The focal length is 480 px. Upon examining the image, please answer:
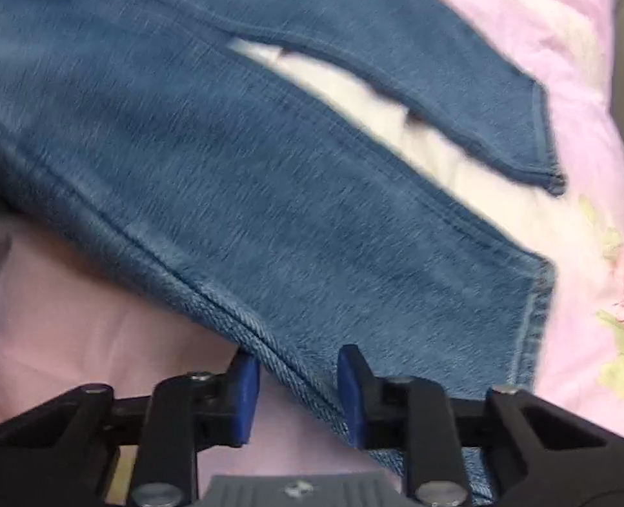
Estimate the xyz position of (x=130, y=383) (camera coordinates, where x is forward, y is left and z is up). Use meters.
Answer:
(0.182, 0.074, -0.054)

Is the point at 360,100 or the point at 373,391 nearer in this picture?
the point at 373,391

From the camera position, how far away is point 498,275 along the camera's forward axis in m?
0.274

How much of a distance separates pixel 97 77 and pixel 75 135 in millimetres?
41

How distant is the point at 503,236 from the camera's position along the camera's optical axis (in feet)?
0.954

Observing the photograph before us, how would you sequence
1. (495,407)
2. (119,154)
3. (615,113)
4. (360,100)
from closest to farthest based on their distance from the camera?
(495,407), (119,154), (360,100), (615,113)

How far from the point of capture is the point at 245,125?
25.7 cm

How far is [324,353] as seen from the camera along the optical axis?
0.210 meters

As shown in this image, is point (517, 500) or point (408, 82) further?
point (408, 82)

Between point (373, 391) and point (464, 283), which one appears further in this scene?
point (464, 283)

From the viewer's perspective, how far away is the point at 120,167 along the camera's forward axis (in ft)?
0.720

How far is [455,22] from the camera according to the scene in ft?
1.390

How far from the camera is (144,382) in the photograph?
0.602 feet

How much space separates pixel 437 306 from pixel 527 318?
0.214ft

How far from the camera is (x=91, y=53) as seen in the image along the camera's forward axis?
0.775 ft

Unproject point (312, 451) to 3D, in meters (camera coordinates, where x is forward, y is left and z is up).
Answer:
(0.189, -0.001, -0.083)

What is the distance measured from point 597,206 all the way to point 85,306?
1.298 ft

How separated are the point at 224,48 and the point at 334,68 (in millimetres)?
83

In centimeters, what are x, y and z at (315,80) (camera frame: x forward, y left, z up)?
(31.1, -0.3, 11.7)

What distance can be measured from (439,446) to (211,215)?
0.181m

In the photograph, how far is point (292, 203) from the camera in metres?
0.250

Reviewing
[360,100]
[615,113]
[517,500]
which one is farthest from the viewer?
[615,113]

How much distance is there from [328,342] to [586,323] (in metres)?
0.193
